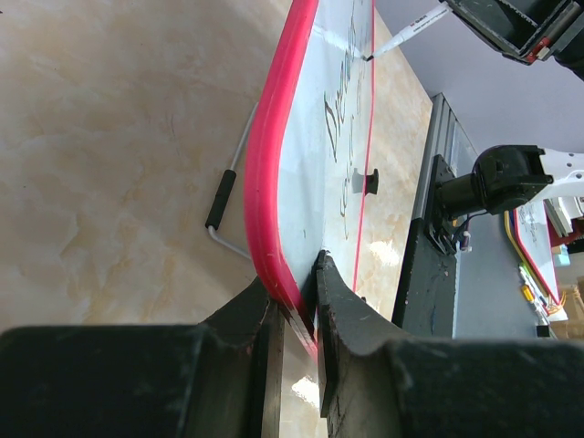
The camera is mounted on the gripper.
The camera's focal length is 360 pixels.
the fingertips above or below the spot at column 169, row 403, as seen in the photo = above
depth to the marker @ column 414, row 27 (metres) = 0.319
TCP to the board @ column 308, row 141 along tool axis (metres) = 0.007
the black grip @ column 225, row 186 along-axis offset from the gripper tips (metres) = 0.119
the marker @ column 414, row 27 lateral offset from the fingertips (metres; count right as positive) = 0.103
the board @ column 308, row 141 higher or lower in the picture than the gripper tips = higher
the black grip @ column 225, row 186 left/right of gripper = left
